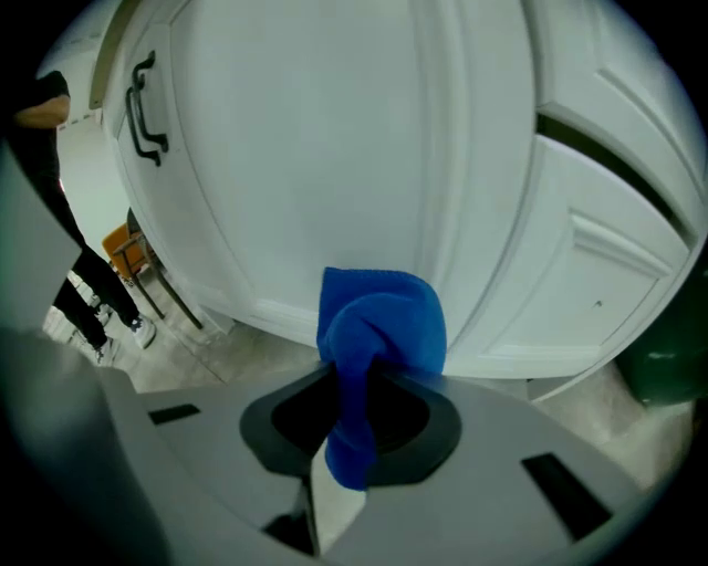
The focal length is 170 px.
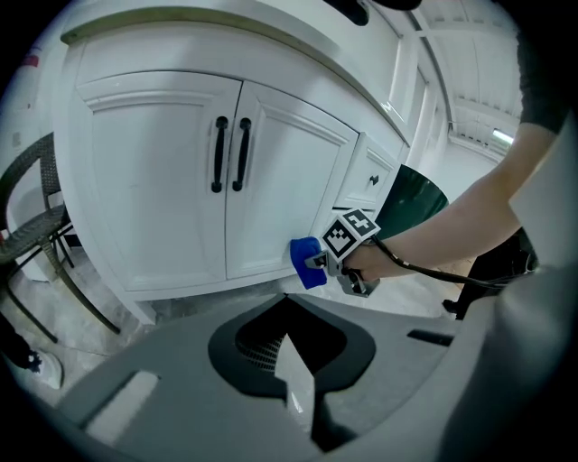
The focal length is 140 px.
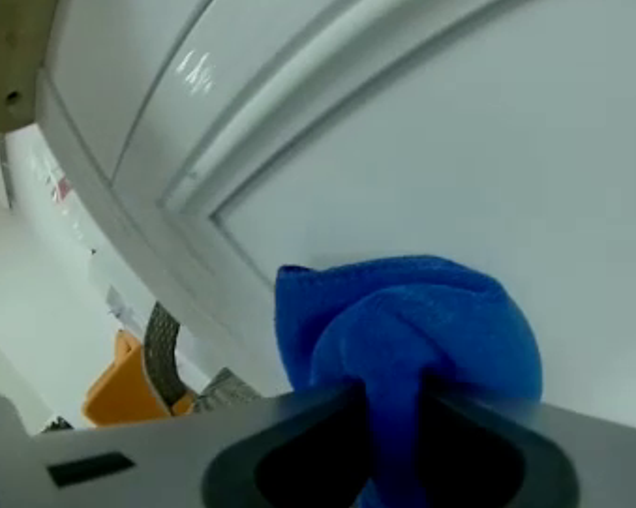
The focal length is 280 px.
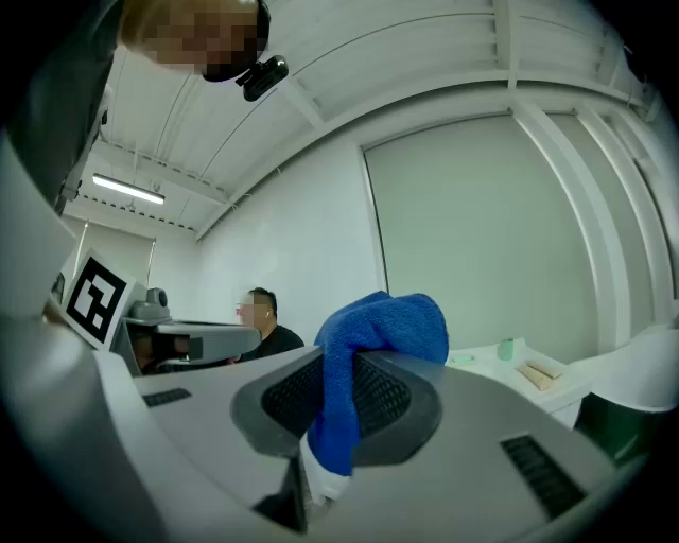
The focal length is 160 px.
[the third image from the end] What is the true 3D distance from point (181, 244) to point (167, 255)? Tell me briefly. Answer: As the crow flies, point (181, 244) to point (167, 255) is 4.5 centimeters.
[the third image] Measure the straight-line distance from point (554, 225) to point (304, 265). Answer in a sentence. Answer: The actual distance between point (554, 225) and point (304, 265) is close to 8.5 centimeters.
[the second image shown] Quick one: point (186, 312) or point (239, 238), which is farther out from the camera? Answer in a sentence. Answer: Of point (239, 238) and point (186, 312), the one farther from the camera is point (186, 312).
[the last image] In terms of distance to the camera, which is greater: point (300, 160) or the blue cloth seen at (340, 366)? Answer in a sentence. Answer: Measured from the camera, the farther of point (300, 160) and the blue cloth seen at (340, 366) is point (300, 160).
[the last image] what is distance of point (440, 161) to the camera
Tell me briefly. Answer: The depth of point (440, 161) is 105.2 centimeters.
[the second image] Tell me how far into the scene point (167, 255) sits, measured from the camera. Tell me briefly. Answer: In camera coordinates, point (167, 255) has a depth of 23.4 centimeters.
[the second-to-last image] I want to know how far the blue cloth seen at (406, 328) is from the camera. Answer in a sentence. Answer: The distance from the camera to the blue cloth seen at (406, 328) is 9.3 centimeters.
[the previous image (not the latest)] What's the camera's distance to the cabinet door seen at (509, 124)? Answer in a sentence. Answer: From the lens, the cabinet door seen at (509, 124) is about 5.3 centimeters away.
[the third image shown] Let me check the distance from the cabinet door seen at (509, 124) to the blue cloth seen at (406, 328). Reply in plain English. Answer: Straight-line distance, the cabinet door seen at (509, 124) to the blue cloth seen at (406, 328): 7.2 centimeters.
